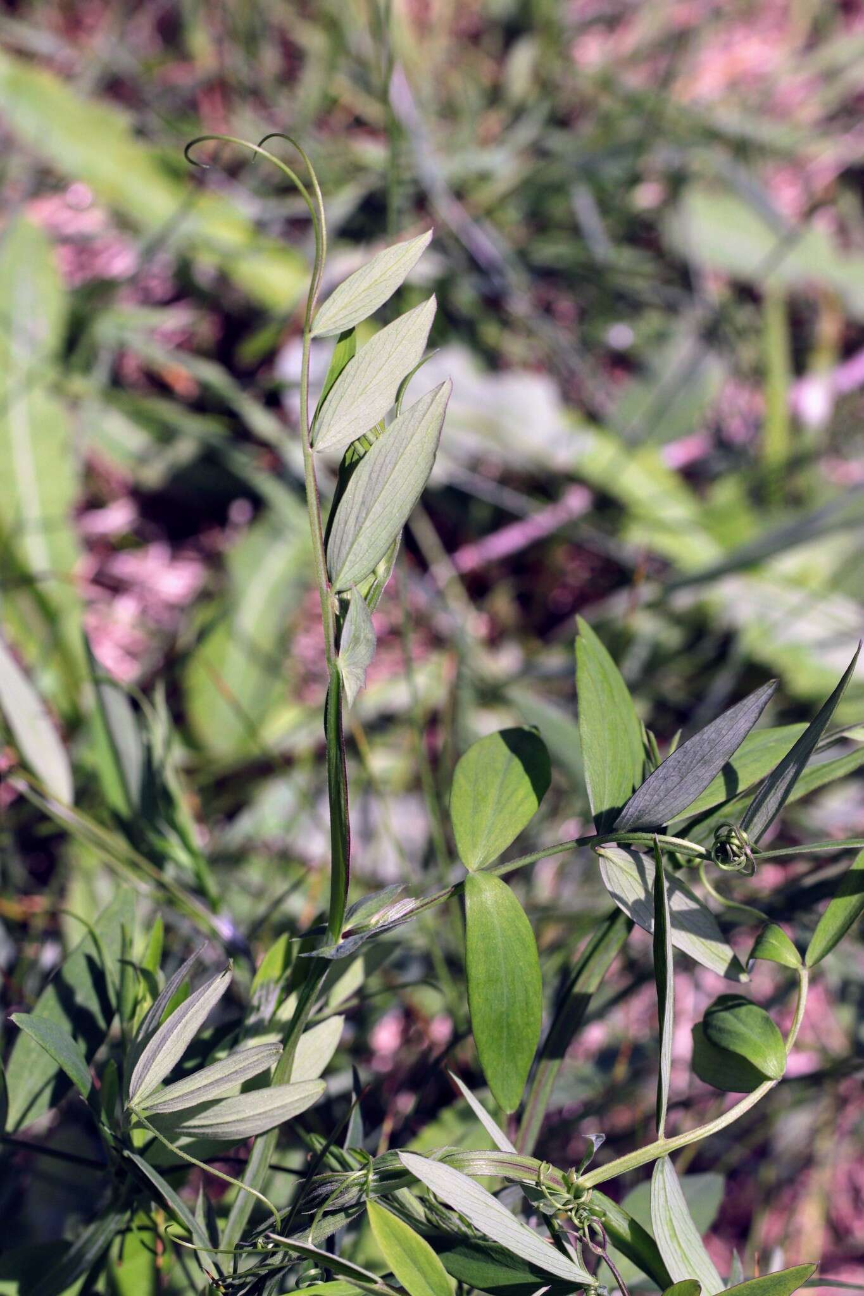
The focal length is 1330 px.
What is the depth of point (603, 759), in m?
0.256
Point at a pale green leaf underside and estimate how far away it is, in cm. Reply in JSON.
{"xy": [383, 490], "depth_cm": 23.5}
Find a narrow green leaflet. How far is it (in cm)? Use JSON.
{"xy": [662, 985], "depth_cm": 23.3}
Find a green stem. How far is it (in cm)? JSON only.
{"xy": [709, 1125], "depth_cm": 23.4}
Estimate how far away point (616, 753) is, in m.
0.260
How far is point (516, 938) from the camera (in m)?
0.247
